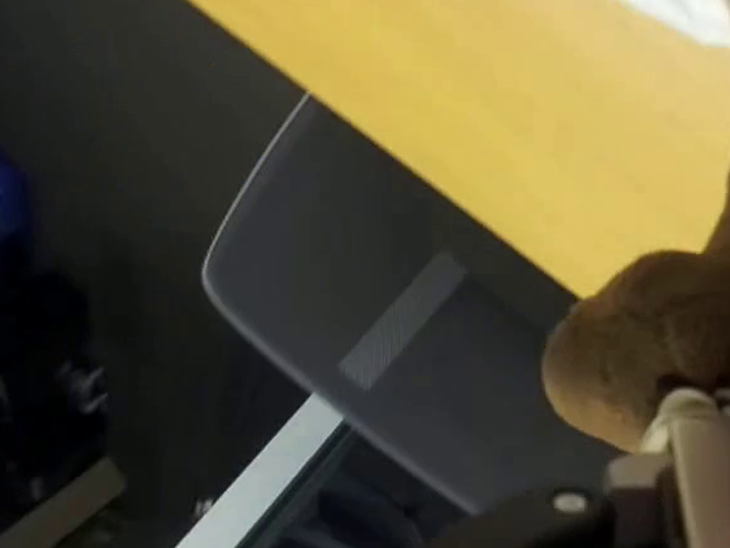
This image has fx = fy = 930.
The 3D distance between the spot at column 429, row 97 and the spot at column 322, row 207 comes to 0.144 meters.
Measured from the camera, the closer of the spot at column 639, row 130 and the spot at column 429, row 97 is the spot at column 639, row 130.
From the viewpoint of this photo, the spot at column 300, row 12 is 0.738 meters away.
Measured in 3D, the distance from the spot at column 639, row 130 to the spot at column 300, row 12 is 0.286 meters.
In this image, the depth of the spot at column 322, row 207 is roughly 0.800 meters.
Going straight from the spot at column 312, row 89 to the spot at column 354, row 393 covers 0.260 meters.
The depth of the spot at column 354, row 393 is 0.820 meters.
